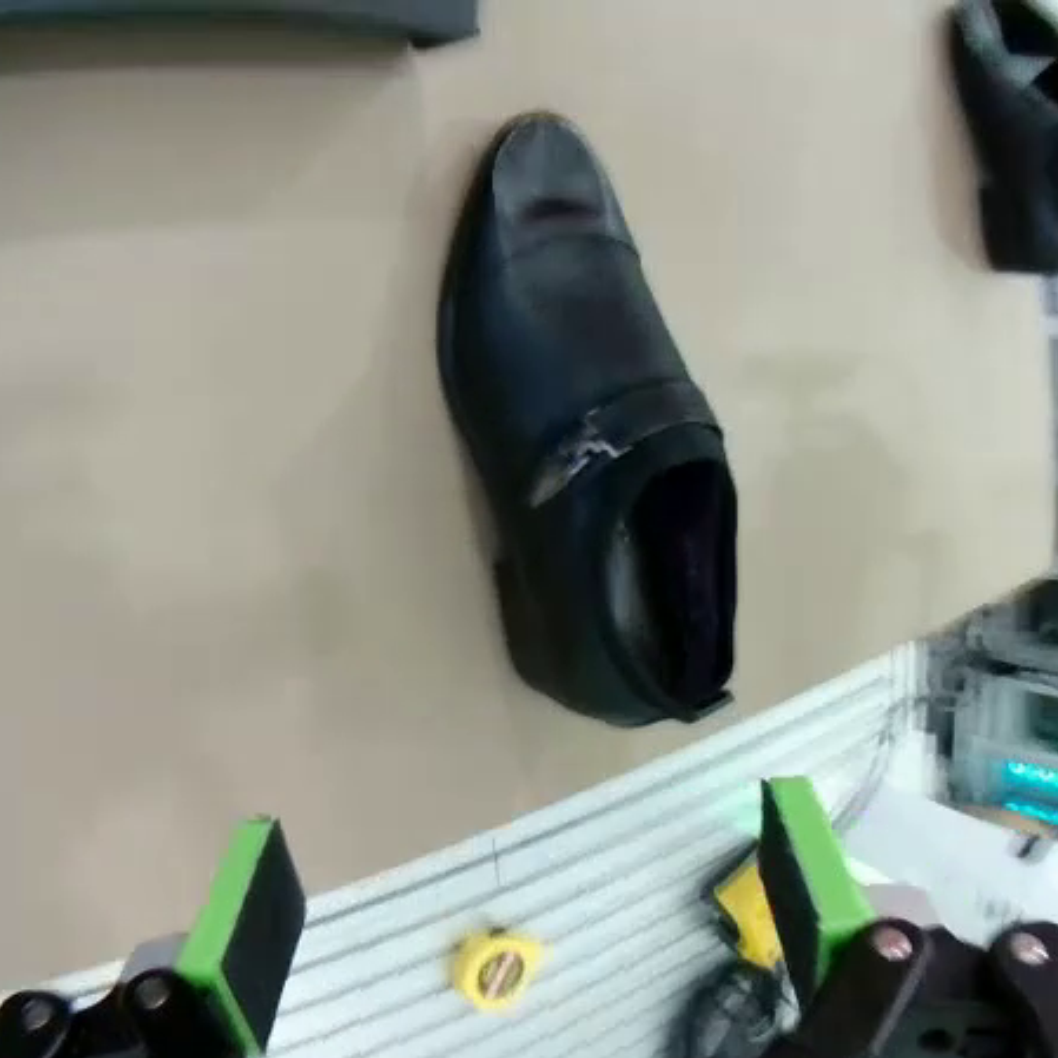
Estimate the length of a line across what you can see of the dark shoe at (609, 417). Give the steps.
True size ~ 10.1 cm
Edge pixels: (469, 453), (700, 395)
Apparent size = sqrt((700 - 469)**2 + (453 - 395)**2) = 238 px
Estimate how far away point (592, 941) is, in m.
0.644
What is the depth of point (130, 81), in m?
0.271
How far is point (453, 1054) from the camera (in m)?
0.584
